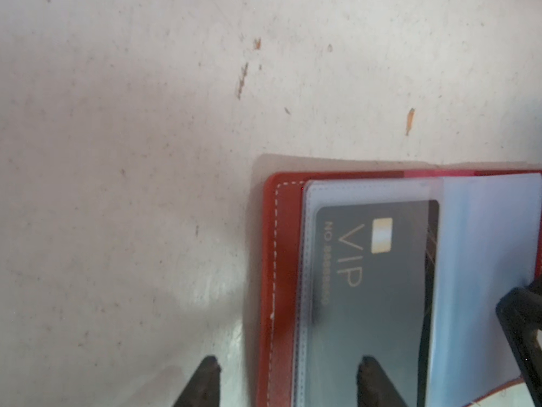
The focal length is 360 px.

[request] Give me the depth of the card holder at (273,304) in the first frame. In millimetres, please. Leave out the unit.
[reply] 111
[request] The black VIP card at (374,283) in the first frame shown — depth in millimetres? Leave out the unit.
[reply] 123
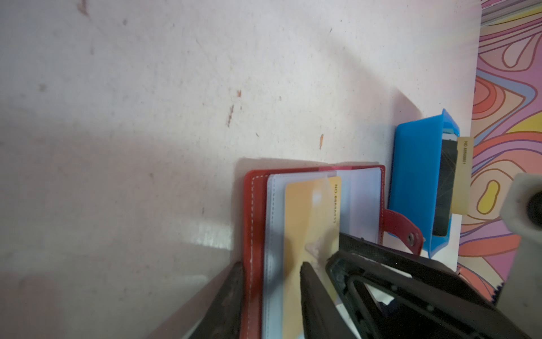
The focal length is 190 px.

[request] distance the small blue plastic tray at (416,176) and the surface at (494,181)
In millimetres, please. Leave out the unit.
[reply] 619
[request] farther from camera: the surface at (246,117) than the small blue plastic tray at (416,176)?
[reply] nope
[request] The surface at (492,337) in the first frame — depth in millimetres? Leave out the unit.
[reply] 164
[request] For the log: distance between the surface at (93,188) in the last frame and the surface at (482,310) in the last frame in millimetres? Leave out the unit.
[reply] 173
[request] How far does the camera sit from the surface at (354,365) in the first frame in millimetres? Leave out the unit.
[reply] 125
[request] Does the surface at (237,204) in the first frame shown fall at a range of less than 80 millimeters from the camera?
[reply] nope
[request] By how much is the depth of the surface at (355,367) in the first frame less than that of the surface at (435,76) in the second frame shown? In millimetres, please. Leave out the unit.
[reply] 171
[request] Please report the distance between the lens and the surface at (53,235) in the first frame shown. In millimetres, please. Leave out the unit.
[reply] 92
